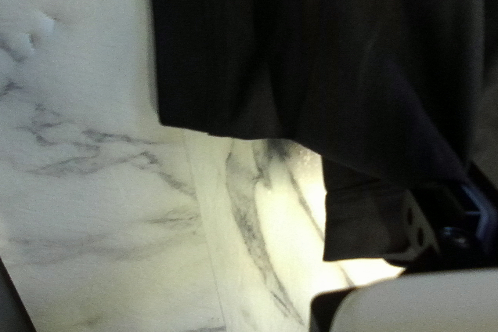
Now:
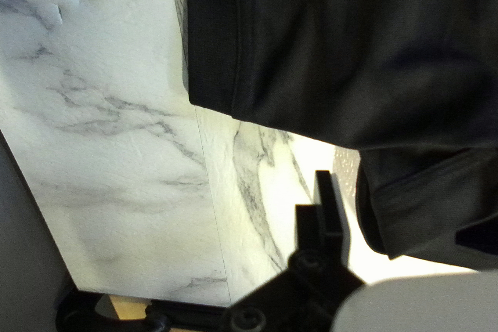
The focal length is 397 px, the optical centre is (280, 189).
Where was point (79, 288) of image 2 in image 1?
out of view
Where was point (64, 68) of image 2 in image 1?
[36, 102]
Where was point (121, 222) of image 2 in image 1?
[102, 274]
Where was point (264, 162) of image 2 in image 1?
[260, 185]
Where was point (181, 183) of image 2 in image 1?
[170, 220]
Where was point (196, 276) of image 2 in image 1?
[191, 328]
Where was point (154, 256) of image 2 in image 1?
[142, 311]
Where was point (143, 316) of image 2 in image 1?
out of view
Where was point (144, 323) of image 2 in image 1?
out of view
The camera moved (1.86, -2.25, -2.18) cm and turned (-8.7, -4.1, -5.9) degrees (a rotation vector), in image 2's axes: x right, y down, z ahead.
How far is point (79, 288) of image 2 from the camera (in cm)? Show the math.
Same point in image 1: out of view, so can't triangulate
Estimated depth ≈ 39.3 cm
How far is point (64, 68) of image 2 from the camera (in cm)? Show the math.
Same point in image 1: (36, 102)
Lens distortion: small
Corrected for the turn = (36, 102) rotated by (8.7, 4.1, 5.9) degrees = (76, 17)
Shift in y = 17 − 68 = -51 px
Pixels from centre = 17 − 189 = -172 px
Depth = (focal length × move down − pixels from centre × move ahead) ÷ shift = (397 × (-2.25) − (-172) × (-2.18)) ÷ (-51) = (-893.25 − 374.96) ÷ (-51) = -1268.21 ÷ (-51) = 24.9 cm
